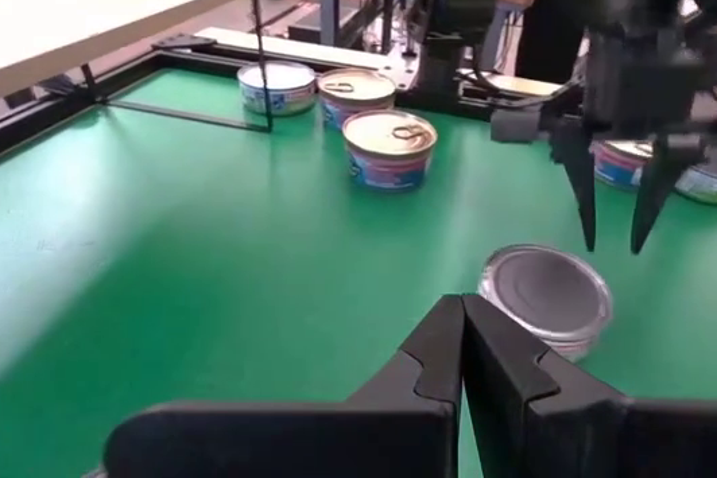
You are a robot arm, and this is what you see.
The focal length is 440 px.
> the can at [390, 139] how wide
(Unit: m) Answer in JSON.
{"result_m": 0.075}
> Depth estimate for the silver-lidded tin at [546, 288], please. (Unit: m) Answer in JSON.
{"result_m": 0.266}
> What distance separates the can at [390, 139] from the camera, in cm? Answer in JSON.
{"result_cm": 39.8}
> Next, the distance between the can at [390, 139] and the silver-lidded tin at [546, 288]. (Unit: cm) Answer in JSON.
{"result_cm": 20.8}
